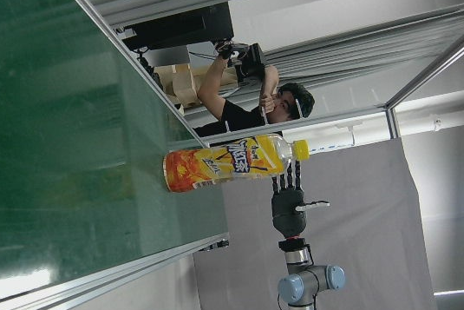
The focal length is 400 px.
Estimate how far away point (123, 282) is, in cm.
37.7
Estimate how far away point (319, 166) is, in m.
1.635
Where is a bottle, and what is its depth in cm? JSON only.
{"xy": [258, 156], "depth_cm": 63.8}
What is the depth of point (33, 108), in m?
0.260
